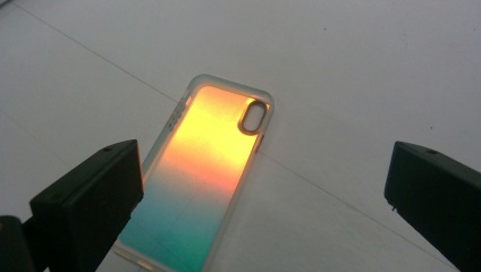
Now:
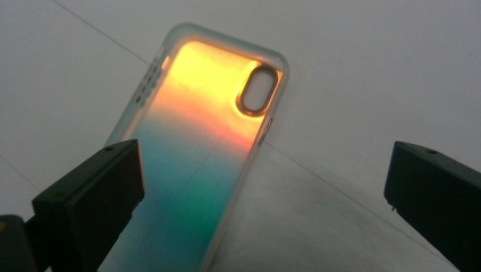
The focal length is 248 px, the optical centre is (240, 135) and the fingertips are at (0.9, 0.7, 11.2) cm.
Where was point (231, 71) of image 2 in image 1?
[234, 105]
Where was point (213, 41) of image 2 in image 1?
[221, 85]
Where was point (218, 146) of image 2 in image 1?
[225, 157]
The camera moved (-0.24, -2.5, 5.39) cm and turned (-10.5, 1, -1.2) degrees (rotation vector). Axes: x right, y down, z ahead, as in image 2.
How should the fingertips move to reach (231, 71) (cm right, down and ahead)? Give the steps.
In image 1: (234, 105)
Lens distortion: small
Corrected for the turn = (234, 105) rotated by (10.5, -1, 1.2) degrees = (230, 57)
Disparity in y = 57 - 71 = -14 px
Pixels from centre = 57 - 135 = -78 px
Depth = (focal length * move down - pixels from centre * move ahead) / disparity = (248 * (-2.5) - (-78) * 5.39) / (-14) = (-620 - (-420.42)) / (-14) = -199.58 / (-14) = 14.3 cm
Right of the camera = (x - centre x) * depth / focal length = (231 - 240) * 14.3 / 248 = -0.5 cm
Down from the camera = (y - centre y) * depth / focal length = (71 - 135) * 14.3 / 248 = -3.7 cm
Offset = (right, down, depth) - fingertips = (-0.5, -3.7, 14.3) - (0.9, 0.7, 11.2) = (-1.4, -4.4, 3.1) cm
Between the fingers? no
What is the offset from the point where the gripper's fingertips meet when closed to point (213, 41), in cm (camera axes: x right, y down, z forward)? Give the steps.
In image 1: (221, 85)
Lens distortion: small
Corrected for the turn = (221, 85) rotated by (10.5, -1, 1.2) degrees = (217, 35)
Disparity in y = 35 - 41 = -6 px, too small to triangulate
Depth by eye ~ 15.2 cm
Right of the camera = (x - centre x) * depth / focal length = (213 - 240) * 15.2 / 248 = -1.7 cm
Down from the camera = (y - centre y) * depth / focal length = (41 - 135) * 15.2 / 248 = -5.8 cm
Offset = (right, down, depth) - fingertips = (-1.7, -5.8, 15.2) - (0.9, 0.7, 11.2) = (-2.6, -6.5, 4.0) cm
Between the fingers? no
